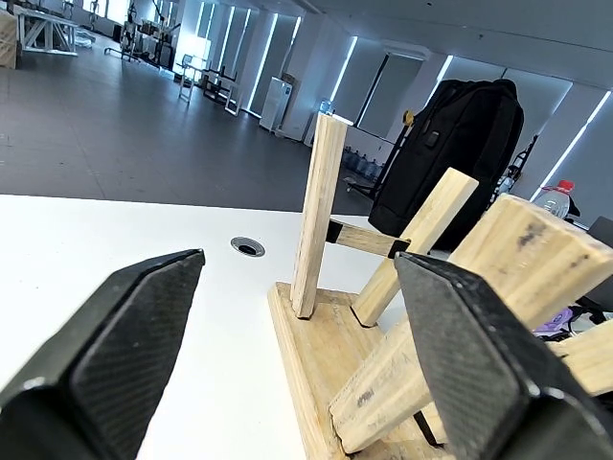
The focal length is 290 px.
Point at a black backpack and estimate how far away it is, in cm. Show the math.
Position in the image: (461, 144)
Endpoints: (406, 136), (497, 181)
Span in pixels = sqrt((497 - 406)^2 + (181 - 136)^2) = 102 px
Physical span: about 26.1 cm
Distance = focal length * physical span / span in pixels = 290 * 26.1 / 102 = 74.2 cm
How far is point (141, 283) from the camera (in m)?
0.067
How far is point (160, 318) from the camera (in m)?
0.073
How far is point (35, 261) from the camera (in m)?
0.285
